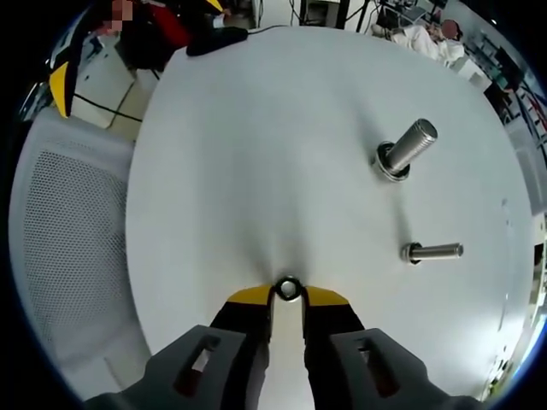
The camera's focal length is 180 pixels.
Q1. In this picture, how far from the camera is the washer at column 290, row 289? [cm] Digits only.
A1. 12.2

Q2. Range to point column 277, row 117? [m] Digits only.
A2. 0.159

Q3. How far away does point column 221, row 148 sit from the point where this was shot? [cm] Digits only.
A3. 15.2

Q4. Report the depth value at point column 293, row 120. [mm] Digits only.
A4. 158

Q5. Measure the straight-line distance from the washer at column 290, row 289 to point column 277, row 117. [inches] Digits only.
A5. 6.0

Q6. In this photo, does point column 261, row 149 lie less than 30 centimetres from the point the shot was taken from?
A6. Yes

